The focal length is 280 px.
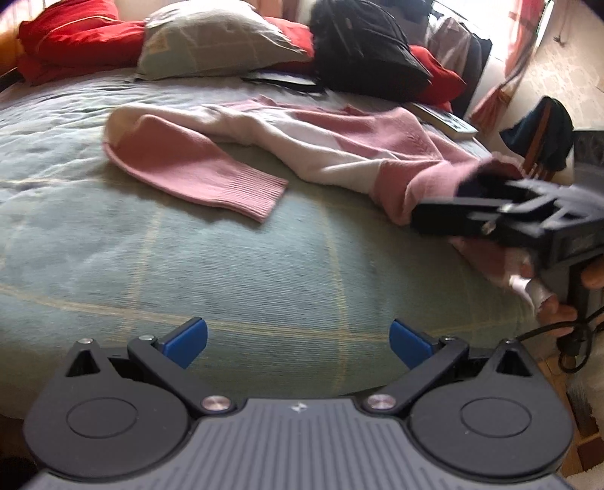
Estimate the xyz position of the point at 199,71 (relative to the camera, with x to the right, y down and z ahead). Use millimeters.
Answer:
(-244, -450, 552)

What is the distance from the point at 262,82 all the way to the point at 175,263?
0.578 meters

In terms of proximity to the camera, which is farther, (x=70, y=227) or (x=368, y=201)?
(x=368, y=201)

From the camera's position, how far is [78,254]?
180mm

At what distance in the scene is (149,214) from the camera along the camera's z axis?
8.89 inches

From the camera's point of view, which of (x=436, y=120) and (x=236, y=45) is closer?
(x=236, y=45)

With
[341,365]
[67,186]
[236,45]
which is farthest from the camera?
[236,45]

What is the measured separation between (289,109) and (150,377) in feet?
1.530

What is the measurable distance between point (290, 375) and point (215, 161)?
0.779 feet

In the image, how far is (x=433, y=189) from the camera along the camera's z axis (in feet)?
0.705

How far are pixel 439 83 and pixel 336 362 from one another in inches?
43.79

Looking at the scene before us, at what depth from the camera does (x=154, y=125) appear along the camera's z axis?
0.264m

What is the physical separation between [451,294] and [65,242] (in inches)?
14.44

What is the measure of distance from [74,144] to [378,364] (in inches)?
17.50

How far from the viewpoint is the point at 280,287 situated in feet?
0.693

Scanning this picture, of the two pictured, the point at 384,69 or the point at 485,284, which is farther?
the point at 384,69

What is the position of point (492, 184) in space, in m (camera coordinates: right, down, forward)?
(0.153, -0.055, 0.179)

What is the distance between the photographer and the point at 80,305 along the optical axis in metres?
0.158

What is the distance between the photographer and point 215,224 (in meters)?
0.236

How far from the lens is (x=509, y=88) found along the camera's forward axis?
135.7 cm

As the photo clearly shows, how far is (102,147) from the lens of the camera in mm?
278

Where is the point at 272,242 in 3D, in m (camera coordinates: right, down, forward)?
(-0.022, -0.010, 0.237)

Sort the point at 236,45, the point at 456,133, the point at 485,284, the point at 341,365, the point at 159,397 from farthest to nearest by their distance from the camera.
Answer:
the point at 456,133 → the point at 236,45 → the point at 485,284 → the point at 341,365 → the point at 159,397
